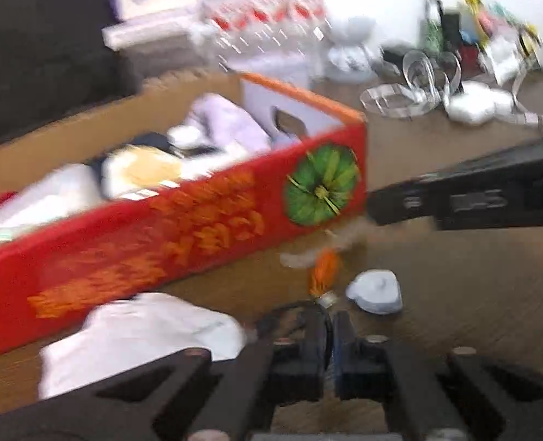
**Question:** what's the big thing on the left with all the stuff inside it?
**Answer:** it's an open cardboard box with printed sides.

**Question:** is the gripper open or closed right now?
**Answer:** it looks open, with a wide gap between the dark part at the right and the dark parts at the bottom.

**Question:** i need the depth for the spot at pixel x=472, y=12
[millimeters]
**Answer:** 648

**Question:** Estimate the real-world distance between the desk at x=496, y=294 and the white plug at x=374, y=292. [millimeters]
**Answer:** 73

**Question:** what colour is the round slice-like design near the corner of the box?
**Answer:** it's green.

